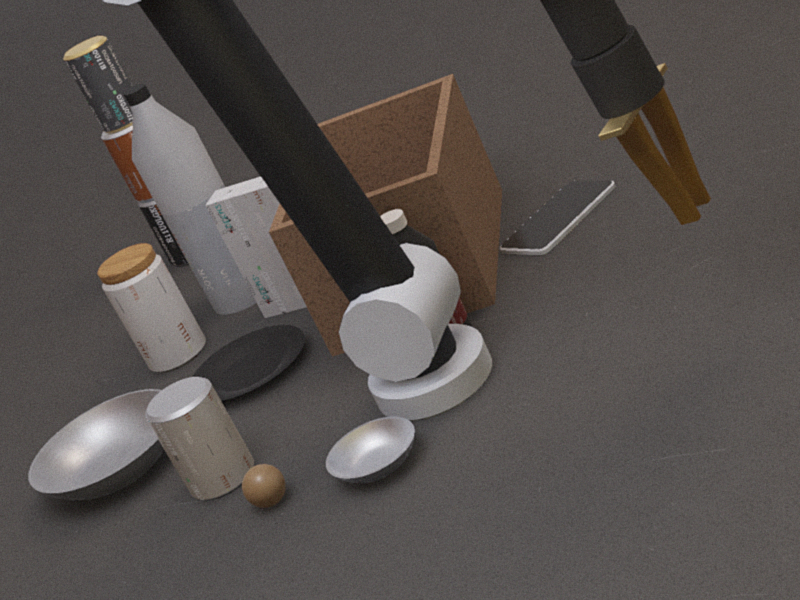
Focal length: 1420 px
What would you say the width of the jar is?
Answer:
about 8 cm
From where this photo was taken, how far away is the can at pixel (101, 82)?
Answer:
about 195 cm
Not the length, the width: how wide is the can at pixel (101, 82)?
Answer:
about 6 cm
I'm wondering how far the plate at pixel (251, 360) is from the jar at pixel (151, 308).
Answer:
about 14 cm
